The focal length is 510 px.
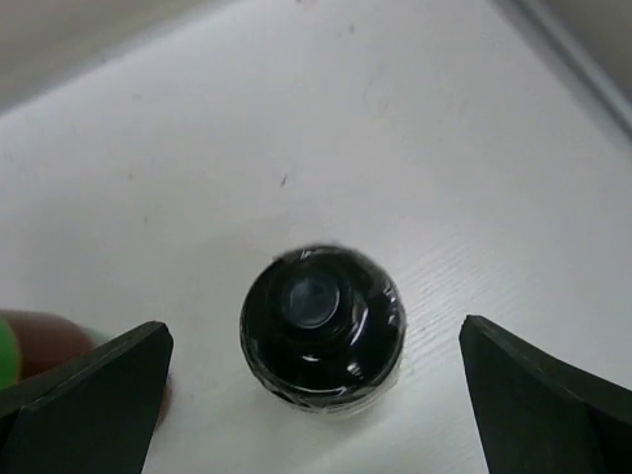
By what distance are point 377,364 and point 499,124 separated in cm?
22.2

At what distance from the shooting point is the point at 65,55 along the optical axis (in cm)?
37.2

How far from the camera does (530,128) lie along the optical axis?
1.083 feet

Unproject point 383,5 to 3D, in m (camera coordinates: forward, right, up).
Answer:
(0.374, 0.049, 0.167)

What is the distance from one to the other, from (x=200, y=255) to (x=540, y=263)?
20.3cm

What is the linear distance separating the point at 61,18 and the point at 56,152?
90 mm

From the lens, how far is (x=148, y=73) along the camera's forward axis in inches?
14.33

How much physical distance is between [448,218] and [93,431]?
0.818ft

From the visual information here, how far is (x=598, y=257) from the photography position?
11.64 inches

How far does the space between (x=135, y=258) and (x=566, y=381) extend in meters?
0.27

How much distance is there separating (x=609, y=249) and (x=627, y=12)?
15.1 cm

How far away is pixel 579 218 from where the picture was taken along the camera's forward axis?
0.31 m

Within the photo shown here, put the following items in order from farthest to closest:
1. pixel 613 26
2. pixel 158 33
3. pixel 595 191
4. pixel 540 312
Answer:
pixel 158 33 > pixel 613 26 > pixel 595 191 > pixel 540 312

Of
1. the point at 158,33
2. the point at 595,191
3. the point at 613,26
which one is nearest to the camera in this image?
the point at 595,191

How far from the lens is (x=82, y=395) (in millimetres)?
97

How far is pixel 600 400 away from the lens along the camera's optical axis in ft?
0.26

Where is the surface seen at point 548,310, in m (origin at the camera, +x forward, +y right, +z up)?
(0.285, 0.133, -0.042)

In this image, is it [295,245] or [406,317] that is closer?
[406,317]

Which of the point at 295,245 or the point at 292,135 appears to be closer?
the point at 295,245

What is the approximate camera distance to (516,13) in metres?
0.37

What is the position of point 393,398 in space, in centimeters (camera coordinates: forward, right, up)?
(27.3, 4.2, -8.8)

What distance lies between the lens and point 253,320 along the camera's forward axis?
0.18m
